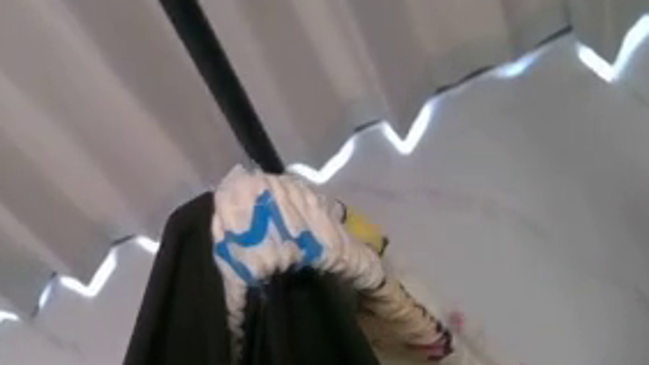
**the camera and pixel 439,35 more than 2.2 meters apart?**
no

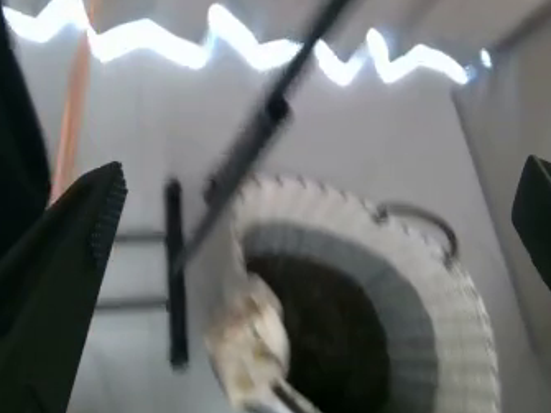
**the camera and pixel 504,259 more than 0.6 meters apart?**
yes

